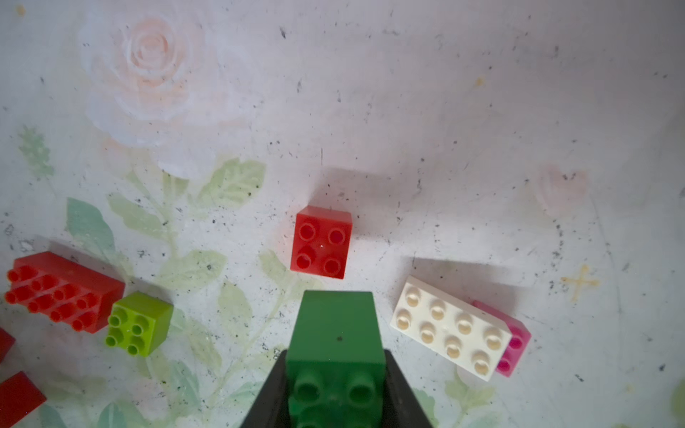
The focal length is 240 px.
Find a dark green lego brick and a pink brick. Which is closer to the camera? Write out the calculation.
Dark green lego brick: pixel (336, 355), depth ≈ 8.1 cm
Pink brick: pixel (519, 341), depth ≈ 15.1 cm
Compare the depths: 8.1 < 15.1
Answer: dark green lego brick
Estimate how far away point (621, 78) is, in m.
0.149
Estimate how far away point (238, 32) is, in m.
0.154
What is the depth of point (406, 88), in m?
0.155
